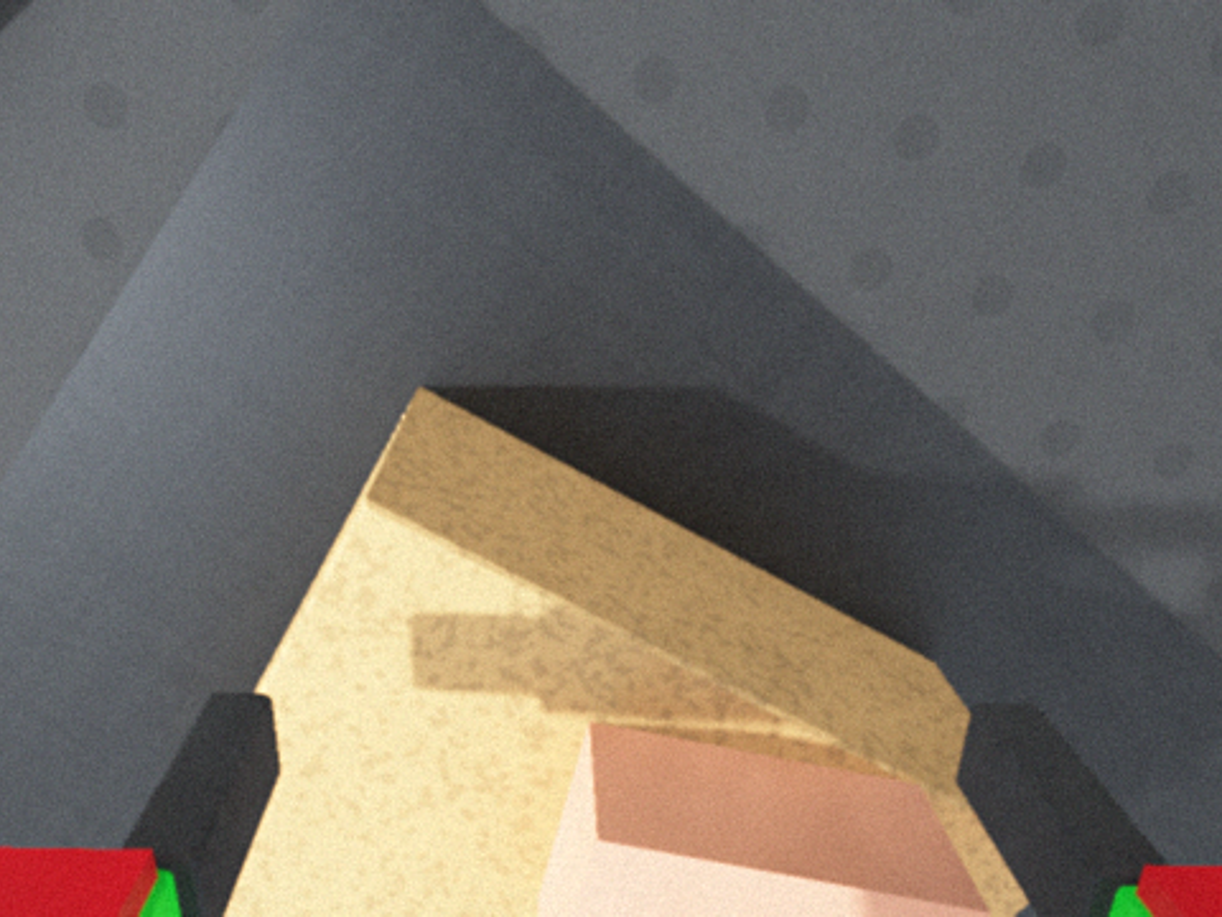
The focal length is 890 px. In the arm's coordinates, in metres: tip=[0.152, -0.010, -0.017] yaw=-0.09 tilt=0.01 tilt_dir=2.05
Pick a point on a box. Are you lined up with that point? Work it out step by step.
Box: at (515, 663)
Where the gripper would land: (608, 649)
Offset right in the image ≈ -0.014 m
Offset up in the image ≈ -0.003 m
Image right, in the arm's axes = (cos(yaw), sin(yaw)) = (cos(-0.09), sin(-0.09)) = (0.996, -0.090)
Image up, in the arm's axes = (-sin(yaw), cos(yaw)) = (0.090, 0.996)
Move = offset right × image right + offset up × image up = -0.014 × (0.996, -0.090) + (-0.003) × (0.090, 0.996) = (-0.014, -0.002) m
Target = tip + move = (0.152, -0.010) + (-0.014, -0.002) = (0.138, -0.012) m
Length of the move = √((-0.014)² + (-0.002)²) = 0.014 m
Lined up (within 0.02 m)? 0.014 < 0.02, so yes
